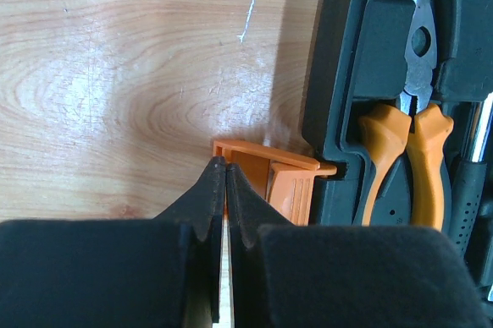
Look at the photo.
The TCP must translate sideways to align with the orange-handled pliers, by 6.8 cm right.
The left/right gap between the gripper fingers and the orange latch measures 2.8 cm right.
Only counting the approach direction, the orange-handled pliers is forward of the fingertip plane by 0.6 cm.
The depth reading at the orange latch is 12.8 cm.
